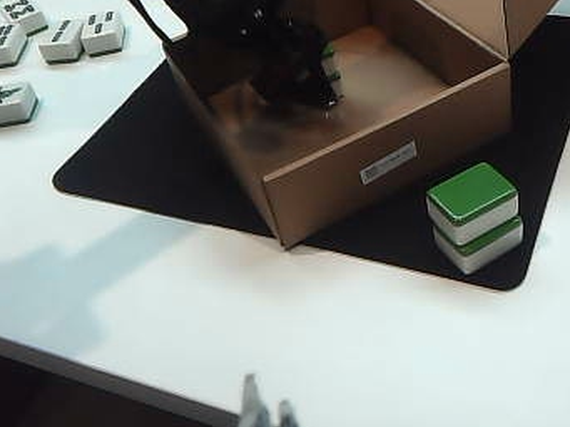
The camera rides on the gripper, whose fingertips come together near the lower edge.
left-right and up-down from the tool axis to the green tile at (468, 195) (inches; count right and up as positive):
[3, -7]
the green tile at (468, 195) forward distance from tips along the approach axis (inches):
12
